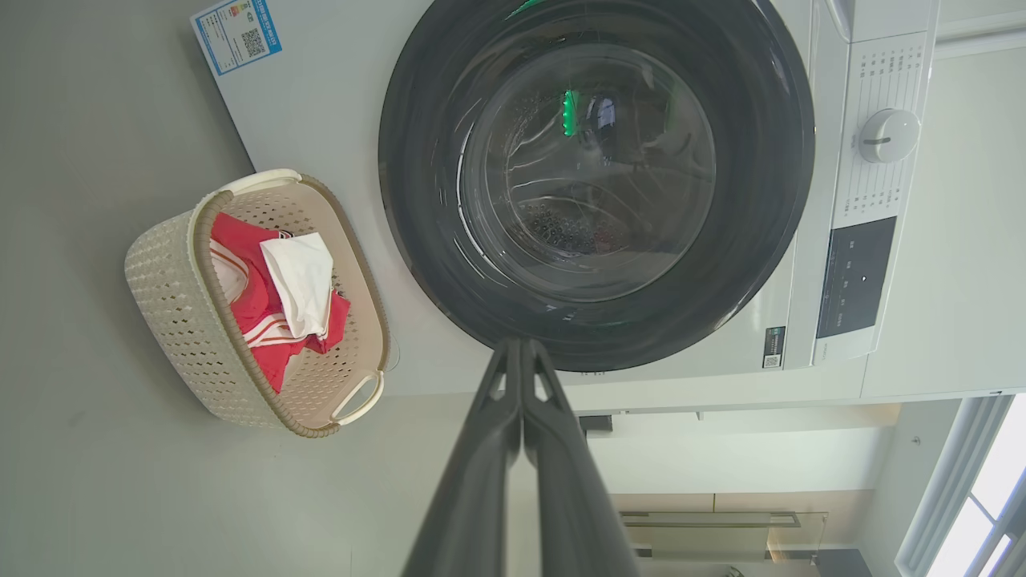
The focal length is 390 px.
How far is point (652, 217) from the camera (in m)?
0.50
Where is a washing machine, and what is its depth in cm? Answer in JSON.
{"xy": [614, 167], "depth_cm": 50.4}
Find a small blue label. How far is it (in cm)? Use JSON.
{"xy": [233, 25], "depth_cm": 44.1}
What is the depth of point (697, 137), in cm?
44.6
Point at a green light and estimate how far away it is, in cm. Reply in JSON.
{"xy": [571, 97], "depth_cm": 48.1}
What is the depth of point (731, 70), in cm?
38.9
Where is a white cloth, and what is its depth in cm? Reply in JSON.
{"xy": [297, 255], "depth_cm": 45.3}
